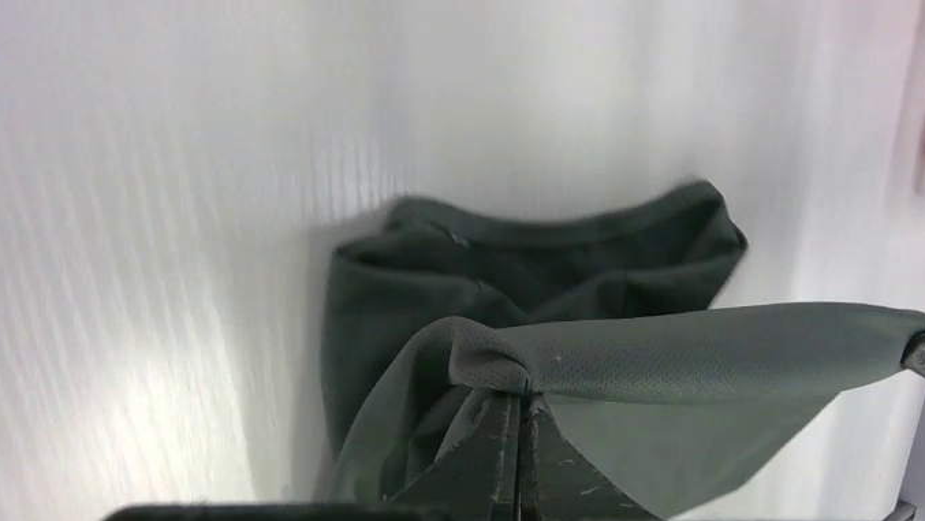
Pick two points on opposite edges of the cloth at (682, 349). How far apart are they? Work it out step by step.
Real span: about 24.2 cm
Edge pixels: (323, 372), (912, 335)
Apparent span = sqrt((912 - 323)^2 + (372 - 335)^2) = 590 px
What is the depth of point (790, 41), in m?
0.34
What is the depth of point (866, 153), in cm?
42.9
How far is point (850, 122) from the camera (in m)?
0.40
